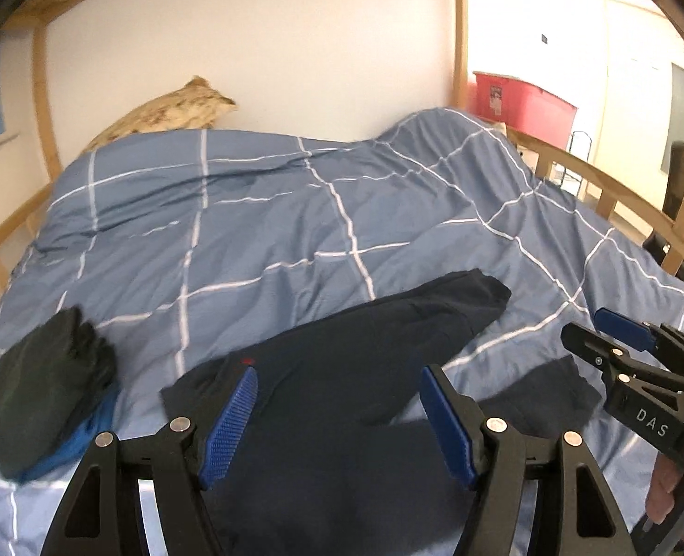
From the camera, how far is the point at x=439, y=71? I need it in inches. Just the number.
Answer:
40.4
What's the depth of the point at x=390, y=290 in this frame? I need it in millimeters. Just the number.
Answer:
442
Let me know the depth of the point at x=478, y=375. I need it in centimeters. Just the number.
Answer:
31.2
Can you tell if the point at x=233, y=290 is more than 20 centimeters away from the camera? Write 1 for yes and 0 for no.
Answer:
1
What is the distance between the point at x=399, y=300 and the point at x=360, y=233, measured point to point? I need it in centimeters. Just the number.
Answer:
19.2
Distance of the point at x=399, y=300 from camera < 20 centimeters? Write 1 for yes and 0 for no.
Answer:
0
